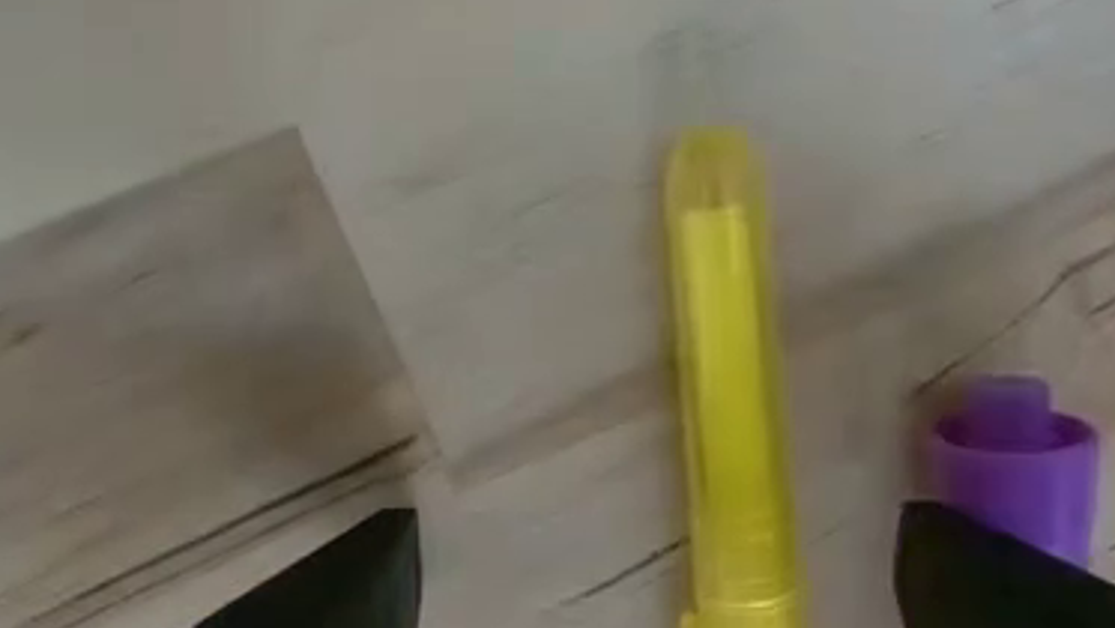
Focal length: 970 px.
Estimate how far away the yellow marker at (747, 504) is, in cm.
11.8
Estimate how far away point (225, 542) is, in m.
0.11
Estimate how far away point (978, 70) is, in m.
0.11
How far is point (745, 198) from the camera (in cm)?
10.7
